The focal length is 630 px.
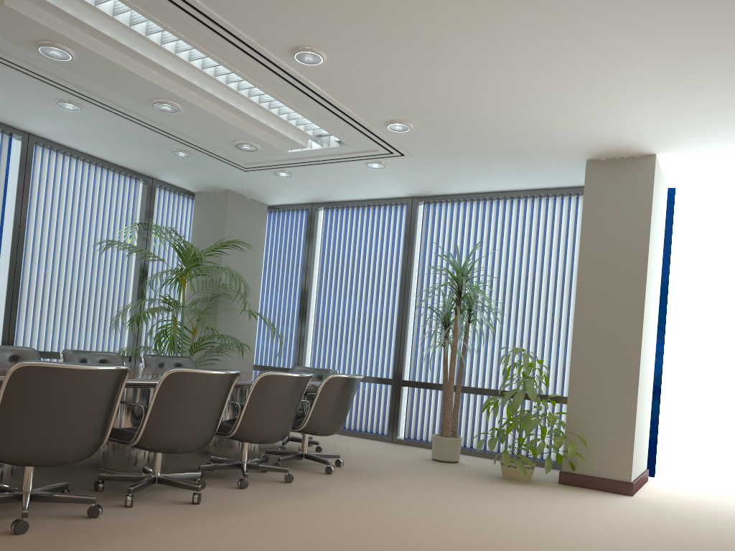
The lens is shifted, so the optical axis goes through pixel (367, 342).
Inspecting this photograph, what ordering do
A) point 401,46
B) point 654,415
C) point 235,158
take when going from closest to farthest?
point 401,46 < point 235,158 < point 654,415

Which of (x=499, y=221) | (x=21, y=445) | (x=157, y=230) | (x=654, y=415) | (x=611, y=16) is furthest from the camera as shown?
(x=654, y=415)

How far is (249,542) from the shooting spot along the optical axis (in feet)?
10.8

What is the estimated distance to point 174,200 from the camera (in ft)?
27.8

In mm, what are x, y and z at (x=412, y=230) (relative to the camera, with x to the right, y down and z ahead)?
(552, -1379, 7781)

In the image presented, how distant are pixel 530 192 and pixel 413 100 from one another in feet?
8.52

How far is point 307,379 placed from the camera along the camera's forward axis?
482cm

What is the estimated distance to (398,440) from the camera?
303 inches

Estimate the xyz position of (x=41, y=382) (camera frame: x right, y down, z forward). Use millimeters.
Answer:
(-1583, 194, 3078)

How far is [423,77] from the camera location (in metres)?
4.52

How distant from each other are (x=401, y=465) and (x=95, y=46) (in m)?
4.25

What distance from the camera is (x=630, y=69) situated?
4152 mm

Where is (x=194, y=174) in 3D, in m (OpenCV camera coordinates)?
(-2.10, -2.03, 7.66)

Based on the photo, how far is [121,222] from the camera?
773cm

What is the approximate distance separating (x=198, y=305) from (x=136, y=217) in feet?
4.43

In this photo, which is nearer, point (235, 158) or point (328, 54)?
point (328, 54)

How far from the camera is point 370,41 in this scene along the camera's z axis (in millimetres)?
4073

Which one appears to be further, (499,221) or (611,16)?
(499,221)

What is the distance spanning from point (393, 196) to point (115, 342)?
152 inches

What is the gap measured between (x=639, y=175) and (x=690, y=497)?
295 cm

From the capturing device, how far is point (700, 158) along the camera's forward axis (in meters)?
5.66

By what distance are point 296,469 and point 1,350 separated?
2593 mm
